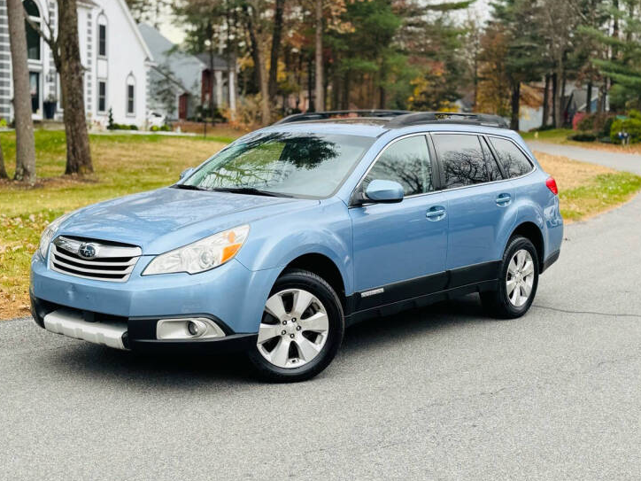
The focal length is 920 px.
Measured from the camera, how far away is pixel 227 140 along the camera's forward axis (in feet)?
145

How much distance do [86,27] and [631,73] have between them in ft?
105

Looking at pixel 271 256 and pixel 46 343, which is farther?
pixel 46 343

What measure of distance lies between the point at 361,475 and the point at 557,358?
290cm

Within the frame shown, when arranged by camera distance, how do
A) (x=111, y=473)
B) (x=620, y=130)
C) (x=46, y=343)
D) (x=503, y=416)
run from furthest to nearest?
(x=620, y=130) → (x=46, y=343) → (x=503, y=416) → (x=111, y=473)

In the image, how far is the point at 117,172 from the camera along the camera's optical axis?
27.5 meters

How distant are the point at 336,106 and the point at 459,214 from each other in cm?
6417

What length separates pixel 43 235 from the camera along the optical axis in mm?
6596

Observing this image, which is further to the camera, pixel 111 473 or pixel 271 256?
pixel 271 256

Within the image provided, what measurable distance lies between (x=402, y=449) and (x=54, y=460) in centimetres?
179

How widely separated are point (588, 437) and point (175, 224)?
2810 millimetres

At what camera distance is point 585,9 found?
2709 inches

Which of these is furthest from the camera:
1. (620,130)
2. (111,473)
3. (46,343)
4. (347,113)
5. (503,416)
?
(620,130)

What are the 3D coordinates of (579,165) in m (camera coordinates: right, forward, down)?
(9.53, 33.80, -2.77)

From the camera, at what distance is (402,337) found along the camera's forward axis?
7.60 meters

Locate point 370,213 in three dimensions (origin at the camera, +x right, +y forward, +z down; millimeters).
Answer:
(363, 6659, -199)

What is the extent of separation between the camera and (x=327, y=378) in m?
6.28

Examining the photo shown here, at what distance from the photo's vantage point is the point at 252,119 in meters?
57.5

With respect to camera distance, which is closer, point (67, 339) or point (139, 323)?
point (139, 323)

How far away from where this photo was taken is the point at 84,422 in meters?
5.22

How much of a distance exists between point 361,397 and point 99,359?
6.55 feet

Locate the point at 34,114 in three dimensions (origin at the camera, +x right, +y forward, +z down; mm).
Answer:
(-13365, 42810, -5866)

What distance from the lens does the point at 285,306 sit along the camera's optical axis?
6.06m
